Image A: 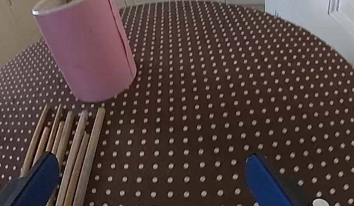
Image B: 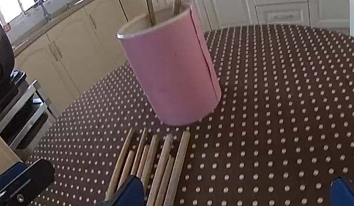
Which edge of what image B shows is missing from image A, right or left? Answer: Left
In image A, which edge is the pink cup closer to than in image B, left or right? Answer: Left
